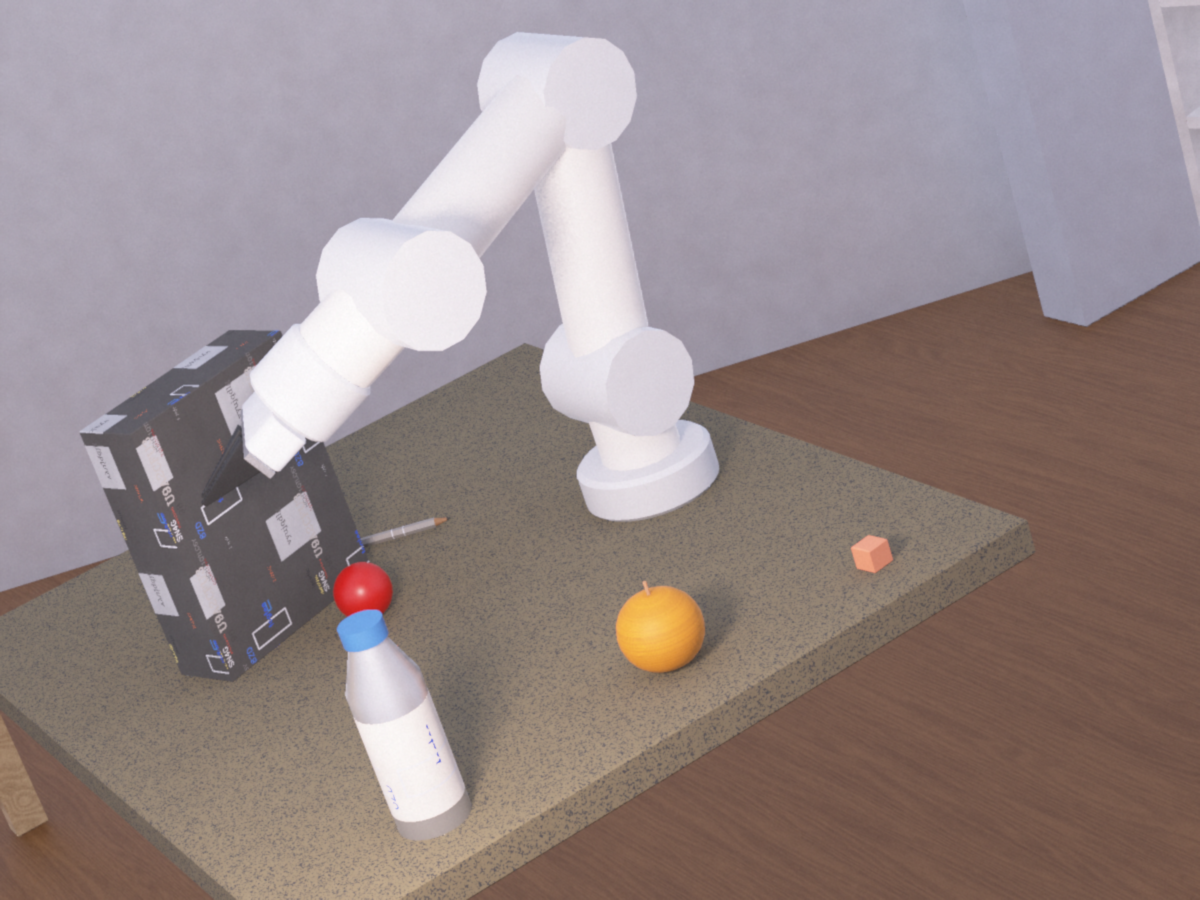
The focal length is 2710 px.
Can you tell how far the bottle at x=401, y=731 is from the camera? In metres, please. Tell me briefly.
Around 1.73 m.
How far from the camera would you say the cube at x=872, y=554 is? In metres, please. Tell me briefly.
1.90 m, roughly.
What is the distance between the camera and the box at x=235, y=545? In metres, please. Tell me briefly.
Estimated at 2.05 m.
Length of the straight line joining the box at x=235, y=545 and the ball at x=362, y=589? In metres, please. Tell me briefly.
Best guess: 0.10 m.
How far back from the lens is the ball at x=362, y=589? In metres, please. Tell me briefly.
I'd estimate 2.05 m.
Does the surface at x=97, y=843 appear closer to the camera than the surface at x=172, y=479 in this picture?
no
